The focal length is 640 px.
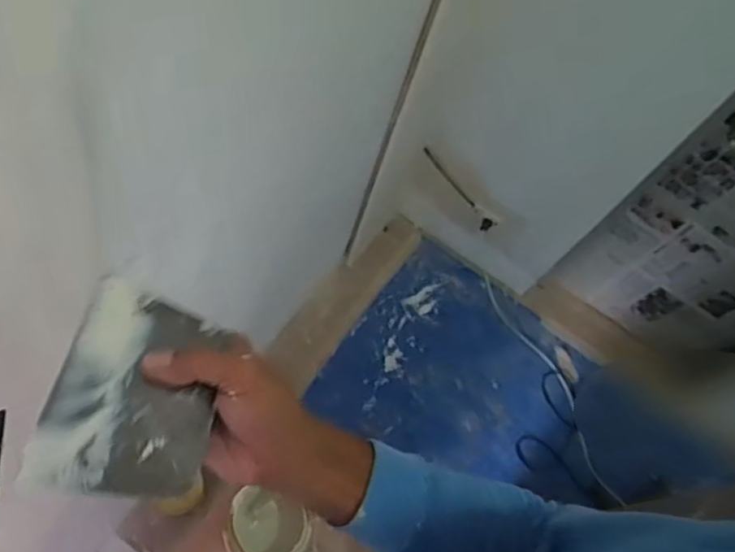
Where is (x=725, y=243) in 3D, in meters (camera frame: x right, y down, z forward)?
(1.059, -0.096, 2.025)

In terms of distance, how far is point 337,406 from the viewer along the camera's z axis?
2347mm

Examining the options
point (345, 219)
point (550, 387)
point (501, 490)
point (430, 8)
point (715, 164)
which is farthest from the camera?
point (550, 387)

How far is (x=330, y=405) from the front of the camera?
7.722 feet

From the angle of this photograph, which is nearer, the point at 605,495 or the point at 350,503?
the point at 350,503

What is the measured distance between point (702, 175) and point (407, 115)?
0.923 metres

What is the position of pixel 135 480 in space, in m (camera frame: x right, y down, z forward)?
(-0.130, 0.114, 0.347)

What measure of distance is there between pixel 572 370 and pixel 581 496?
0.489 meters

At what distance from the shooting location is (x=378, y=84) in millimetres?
1692

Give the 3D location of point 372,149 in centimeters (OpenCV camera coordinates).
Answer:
(1.1, -37.3, 190.0)

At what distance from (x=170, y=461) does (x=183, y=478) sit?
0.041ft

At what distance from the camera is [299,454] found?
39.4 cm

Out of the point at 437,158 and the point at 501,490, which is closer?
the point at 501,490

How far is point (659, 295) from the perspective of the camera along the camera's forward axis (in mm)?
2437

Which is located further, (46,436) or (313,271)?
(313,271)

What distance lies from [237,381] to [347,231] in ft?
6.331

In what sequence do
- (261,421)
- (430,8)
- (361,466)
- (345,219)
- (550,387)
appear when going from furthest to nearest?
1. (550,387)
2. (345,219)
3. (430,8)
4. (361,466)
5. (261,421)

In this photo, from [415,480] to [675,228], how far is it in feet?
6.462

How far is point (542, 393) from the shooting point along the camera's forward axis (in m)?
2.556

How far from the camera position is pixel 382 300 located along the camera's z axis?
2599 millimetres

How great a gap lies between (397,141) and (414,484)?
2.027 m

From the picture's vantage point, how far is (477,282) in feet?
8.900

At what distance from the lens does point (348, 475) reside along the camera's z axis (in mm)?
417
